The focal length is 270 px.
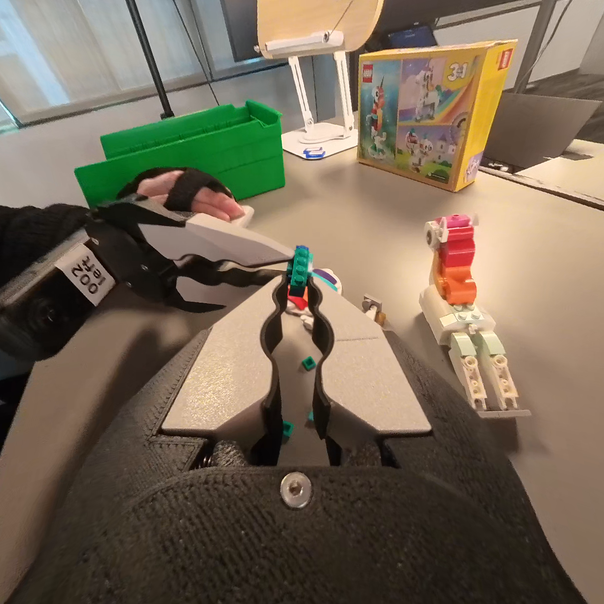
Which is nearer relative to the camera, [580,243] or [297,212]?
[580,243]

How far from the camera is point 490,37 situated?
2809 millimetres

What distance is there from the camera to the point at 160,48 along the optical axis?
204.2 cm

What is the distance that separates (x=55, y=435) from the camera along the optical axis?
194 mm

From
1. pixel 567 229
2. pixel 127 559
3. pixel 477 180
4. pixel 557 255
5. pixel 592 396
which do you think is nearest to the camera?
pixel 127 559

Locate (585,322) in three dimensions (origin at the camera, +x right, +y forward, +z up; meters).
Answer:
(0.207, 0.200, -0.015)

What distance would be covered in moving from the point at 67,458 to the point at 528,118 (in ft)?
2.232

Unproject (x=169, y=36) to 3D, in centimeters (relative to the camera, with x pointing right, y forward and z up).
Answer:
(-100.8, 202.7, 200.3)

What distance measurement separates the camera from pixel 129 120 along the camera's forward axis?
2193 mm

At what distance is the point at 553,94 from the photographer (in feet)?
10.220

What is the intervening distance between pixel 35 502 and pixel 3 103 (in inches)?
121.66

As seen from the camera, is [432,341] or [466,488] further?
[432,341]

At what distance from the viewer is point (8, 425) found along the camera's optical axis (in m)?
0.263

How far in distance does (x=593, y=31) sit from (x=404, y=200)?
5.370 meters

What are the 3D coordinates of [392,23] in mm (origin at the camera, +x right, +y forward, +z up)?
(427, 1293, 1326)

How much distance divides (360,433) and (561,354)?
0.666 ft

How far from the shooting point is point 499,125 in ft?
1.464

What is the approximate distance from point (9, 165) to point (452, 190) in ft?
10.331

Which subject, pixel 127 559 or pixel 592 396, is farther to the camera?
pixel 592 396

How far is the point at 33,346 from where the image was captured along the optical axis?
157 millimetres

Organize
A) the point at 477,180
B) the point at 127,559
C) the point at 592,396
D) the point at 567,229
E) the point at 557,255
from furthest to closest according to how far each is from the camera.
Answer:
the point at 477,180, the point at 567,229, the point at 557,255, the point at 592,396, the point at 127,559

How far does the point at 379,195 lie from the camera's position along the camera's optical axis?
386mm

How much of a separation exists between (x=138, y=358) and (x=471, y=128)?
42.5cm
